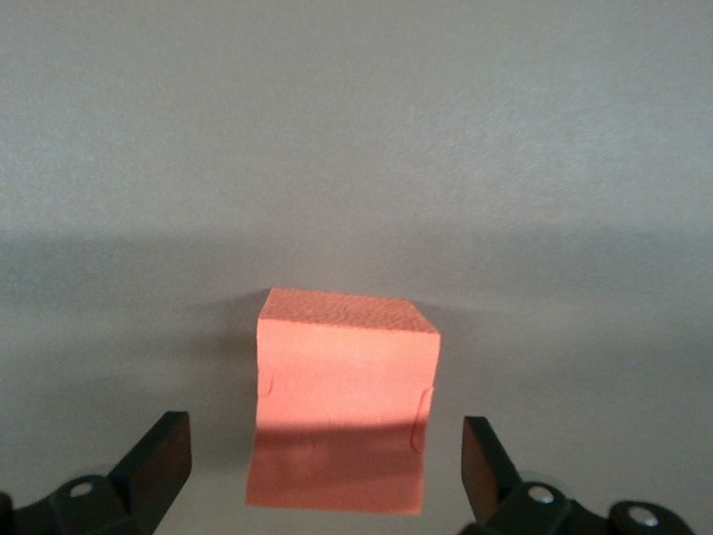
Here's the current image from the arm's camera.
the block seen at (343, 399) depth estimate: 14.0 centimetres
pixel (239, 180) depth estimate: 18.9 centimetres
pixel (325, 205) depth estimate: 19.2 centimetres
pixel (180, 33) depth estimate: 18.0 centimetres
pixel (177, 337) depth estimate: 19.4 centimetres
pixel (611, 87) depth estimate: 19.6 centimetres
